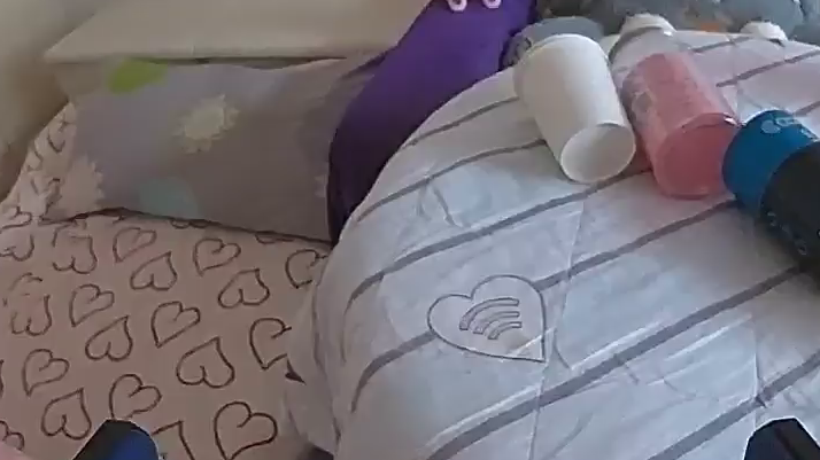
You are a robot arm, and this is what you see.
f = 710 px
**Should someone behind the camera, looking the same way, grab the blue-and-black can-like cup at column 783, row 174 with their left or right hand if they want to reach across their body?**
left

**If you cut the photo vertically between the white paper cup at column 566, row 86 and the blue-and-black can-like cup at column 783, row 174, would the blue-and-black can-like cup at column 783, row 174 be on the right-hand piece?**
yes

